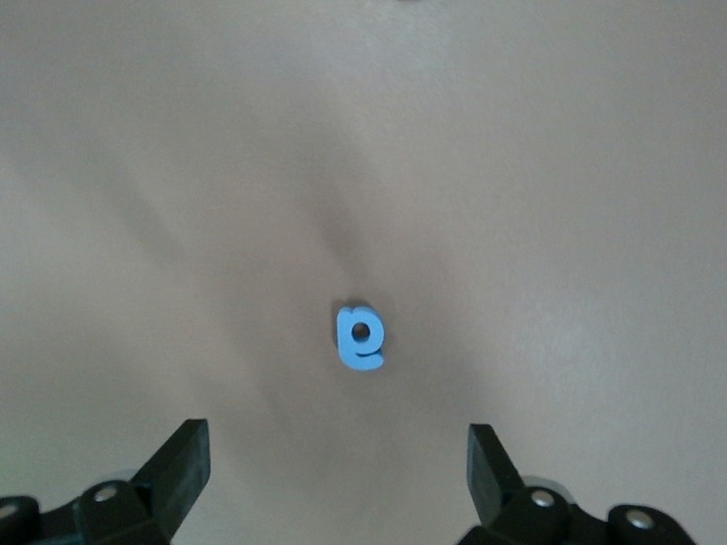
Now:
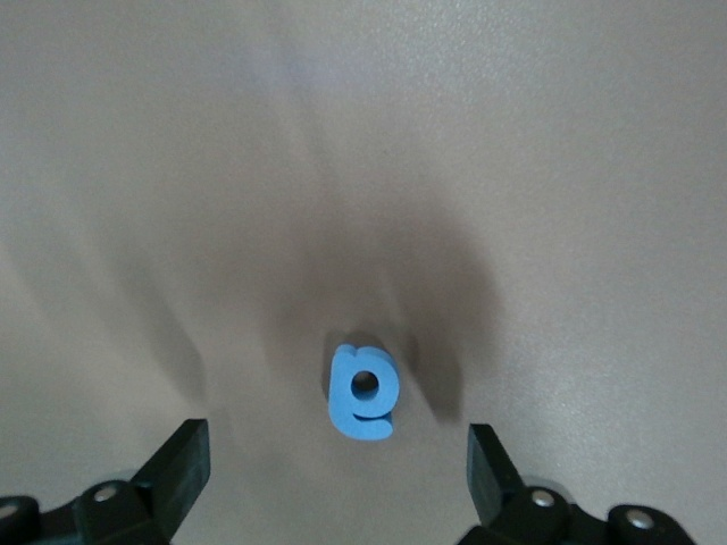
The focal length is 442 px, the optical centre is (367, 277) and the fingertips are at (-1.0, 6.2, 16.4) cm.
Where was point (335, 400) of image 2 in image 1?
[342, 344]
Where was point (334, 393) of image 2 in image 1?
[341, 339]
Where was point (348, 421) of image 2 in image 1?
[352, 359]
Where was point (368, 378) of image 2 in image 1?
[363, 328]
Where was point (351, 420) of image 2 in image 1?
[354, 357]
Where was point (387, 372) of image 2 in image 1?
[375, 321]
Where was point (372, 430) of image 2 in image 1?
[369, 363]
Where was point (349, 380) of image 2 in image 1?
[350, 331]
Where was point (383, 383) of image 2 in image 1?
[373, 329]
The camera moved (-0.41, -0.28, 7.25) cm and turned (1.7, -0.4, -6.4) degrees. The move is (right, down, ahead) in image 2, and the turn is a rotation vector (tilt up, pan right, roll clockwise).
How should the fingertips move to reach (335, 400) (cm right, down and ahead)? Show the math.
Match in image 1: (342, 344)
Lens distortion: small
Without the rotation = (342, 344) rotated by (-1.7, 0.4, 6.4) degrees = (337, 354)
Disparity in y = 354 − 400 = -46 px
Pixels from centre = 354 − 277 = 77 px
Depth = (focal length × move down − pixels from centre × move ahead) ÷ disparity = (442 × (-0.28) − 77 × 7.25) ÷ (-46) = (-123.76 − 558.25) ÷ (-46) = -682.01 ÷ (-46) = 14.8 cm
Right of the camera = (x − centre x) × depth ÷ focal length = (335 − 367) × 14.8 ÷ 442 = -1.1 cm
Down from the camera = (y − centre y) × depth ÷ focal length = (400 − 277) × 14.8 ÷ 442 = 4.1 cm
Offset = (right, down, depth) − fingertips = (-1.1, 4.1, 14.8) − (-1.0, 6.2, 16.4) = (-0.1, -2.1, -1.6) cm
Would closing now pinch that exact spot? no
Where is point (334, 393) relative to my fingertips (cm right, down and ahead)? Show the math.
Match in image 1: (341, 339)
Lens distortion: small
Without the rotation = (341, 339) rotated by (-1.7, 0.4, 6.4) degrees = (336, 349)
Disparity in y = 349 − 393 = -44 px
Pixels from centre = 349 − 277 = 72 px
Depth = (focal length × move down − pixels from centre × move ahead) ÷ disparity = (442 × (-0.28) − 72 × 7.25) ÷ (-44) = (-123.76 − 522) ÷ (-44) = -645.76 ÷ (-44) = 14.7 cm
Right of the camera = (x − centre x) × depth ÷ focal length = (334 − 367) × 14.7 ÷ 442 = -1.1 cm
Down from the camera = (y − centre y) × depth ÷ focal length = (393 − 277) × 14.7 ÷ 442 = 3.9 cm
Offset = (right, down, depth) − fingertips = (-1.1, 3.9, 14.7) − (-1.0, 6.2, 16.4) = (-0.1, -2.3, -1.7) cm
Would closing now pinch that exact spot? no
